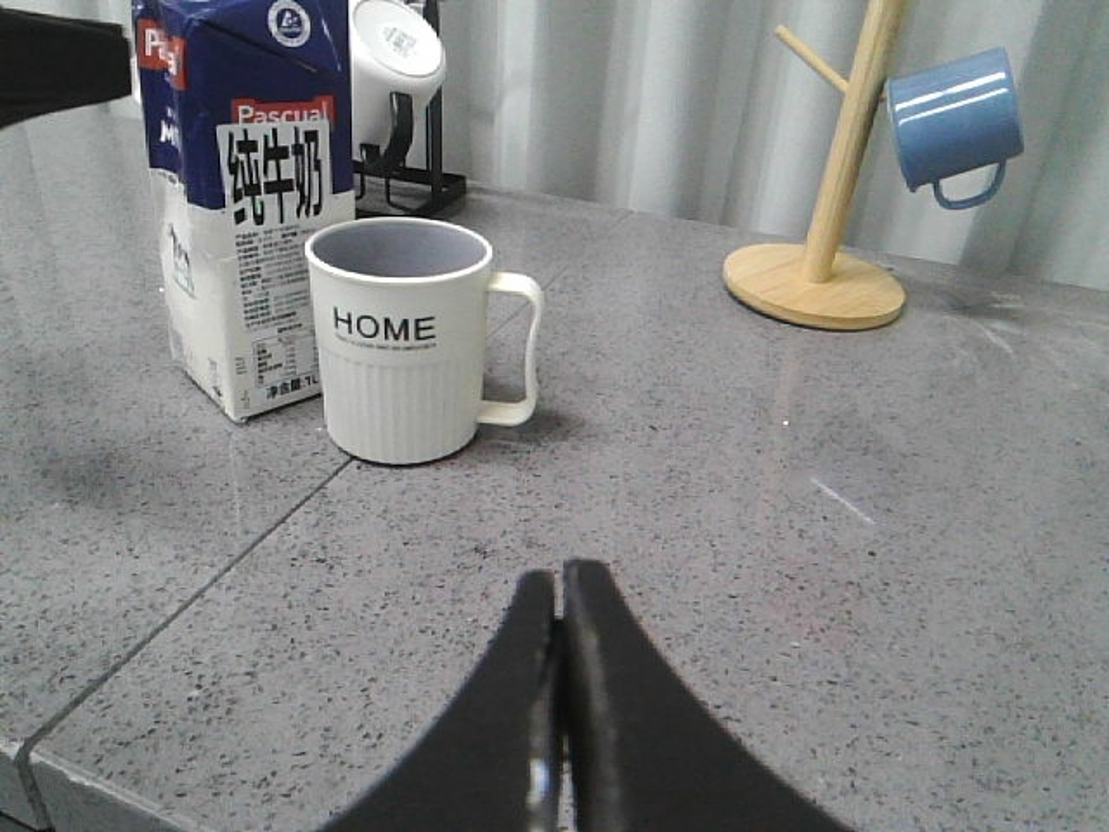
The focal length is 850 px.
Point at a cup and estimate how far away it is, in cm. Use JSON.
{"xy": [402, 285], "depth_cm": 35.1}
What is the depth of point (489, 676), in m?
0.085
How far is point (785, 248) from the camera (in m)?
0.666
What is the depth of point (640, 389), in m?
0.484
